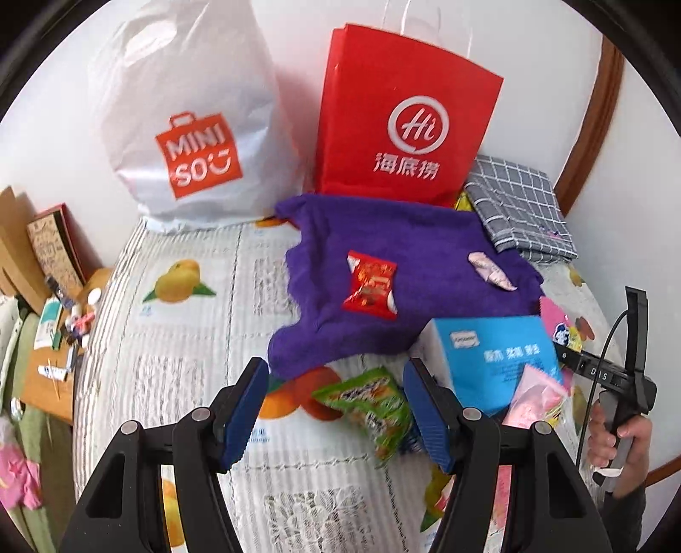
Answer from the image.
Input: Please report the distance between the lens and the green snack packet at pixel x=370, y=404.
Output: 16.9 cm from the camera.
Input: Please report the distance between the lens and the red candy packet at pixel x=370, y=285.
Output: 26.3 cm from the camera.
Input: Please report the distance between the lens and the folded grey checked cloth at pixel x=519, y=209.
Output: 39.6 cm from the camera.
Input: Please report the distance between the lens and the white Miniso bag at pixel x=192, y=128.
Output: 20.0 cm from the camera.
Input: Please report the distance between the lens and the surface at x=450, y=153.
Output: 30.6 cm from the camera.
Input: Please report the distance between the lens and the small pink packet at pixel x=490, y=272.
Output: 31.8 cm from the camera.
